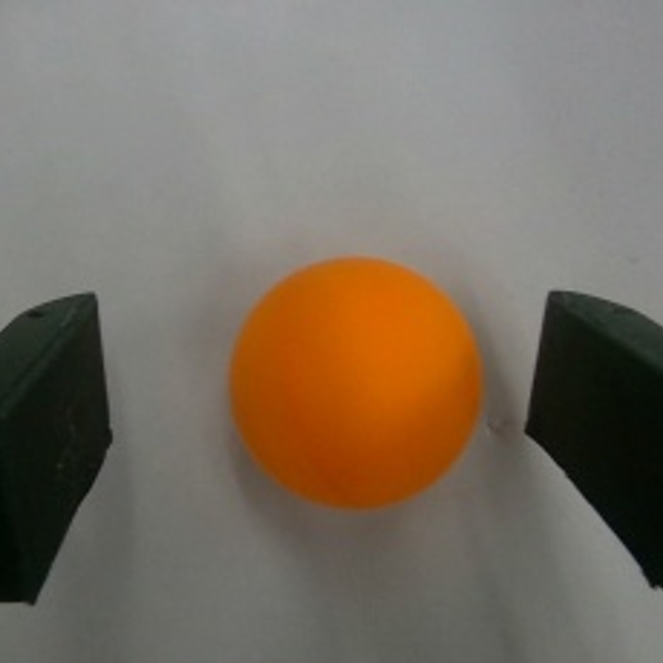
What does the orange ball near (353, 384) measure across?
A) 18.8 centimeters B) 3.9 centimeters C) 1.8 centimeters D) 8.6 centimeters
B
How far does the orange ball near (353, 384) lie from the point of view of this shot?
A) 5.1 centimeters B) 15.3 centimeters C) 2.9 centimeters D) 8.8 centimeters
D
